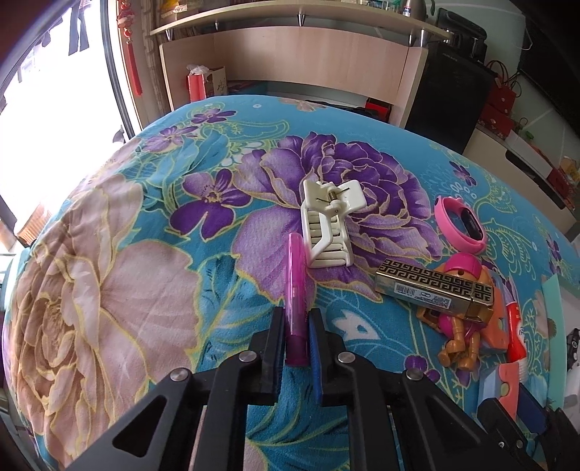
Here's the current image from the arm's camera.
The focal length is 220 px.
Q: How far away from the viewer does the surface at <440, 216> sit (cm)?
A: 17.1 cm
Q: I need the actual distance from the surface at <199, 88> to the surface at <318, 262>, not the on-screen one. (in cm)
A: 125.7 cm
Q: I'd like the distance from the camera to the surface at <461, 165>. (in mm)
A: 236 mm
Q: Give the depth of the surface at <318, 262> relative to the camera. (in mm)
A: 146 mm
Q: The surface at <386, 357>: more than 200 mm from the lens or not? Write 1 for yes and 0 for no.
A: 0
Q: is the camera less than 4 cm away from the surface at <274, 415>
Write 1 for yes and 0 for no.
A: 0
